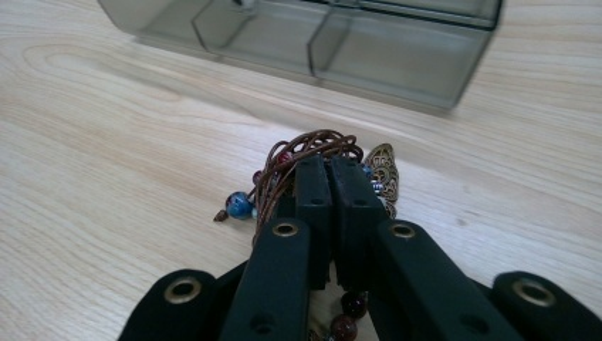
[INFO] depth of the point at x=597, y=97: 128 mm
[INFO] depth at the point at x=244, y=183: 125 mm
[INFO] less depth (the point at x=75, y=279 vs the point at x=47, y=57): The point at x=75, y=279
